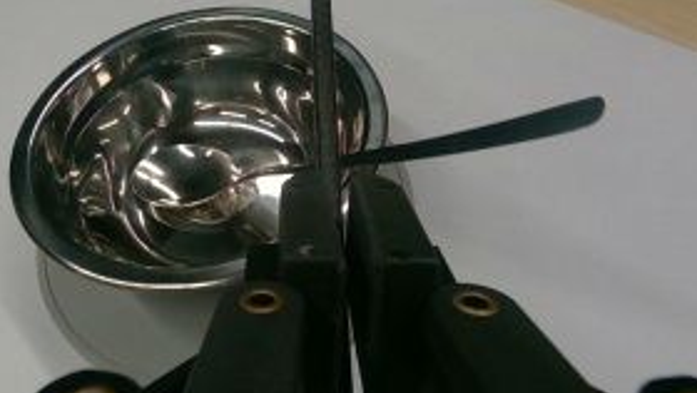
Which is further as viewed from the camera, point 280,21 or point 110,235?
point 280,21

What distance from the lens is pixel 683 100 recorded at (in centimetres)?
27.3

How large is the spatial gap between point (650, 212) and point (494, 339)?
19.9 centimetres

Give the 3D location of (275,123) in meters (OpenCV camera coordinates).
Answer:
(-0.033, -0.033, 0.240)

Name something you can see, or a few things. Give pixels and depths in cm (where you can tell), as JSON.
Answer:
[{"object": "spoon", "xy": [255, 175], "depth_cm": 22.9}, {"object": "thin black stick", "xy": [322, 50]}]

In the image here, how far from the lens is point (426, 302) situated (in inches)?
2.97

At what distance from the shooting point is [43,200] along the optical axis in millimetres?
176

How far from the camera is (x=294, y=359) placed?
6.1cm

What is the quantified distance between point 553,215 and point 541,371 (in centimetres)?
18.4

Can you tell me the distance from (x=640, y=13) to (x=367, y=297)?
0.343 meters

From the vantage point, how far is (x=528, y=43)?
0.976 feet

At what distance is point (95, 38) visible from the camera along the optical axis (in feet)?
0.992

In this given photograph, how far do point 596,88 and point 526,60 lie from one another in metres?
0.036

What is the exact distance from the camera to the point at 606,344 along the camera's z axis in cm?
20.2

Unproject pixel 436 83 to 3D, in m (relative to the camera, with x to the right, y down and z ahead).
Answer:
(0.044, -0.058, 0.280)

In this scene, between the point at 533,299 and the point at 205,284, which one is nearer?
the point at 205,284

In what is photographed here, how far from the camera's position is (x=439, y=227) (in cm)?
22.9

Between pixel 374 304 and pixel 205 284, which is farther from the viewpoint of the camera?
pixel 205 284
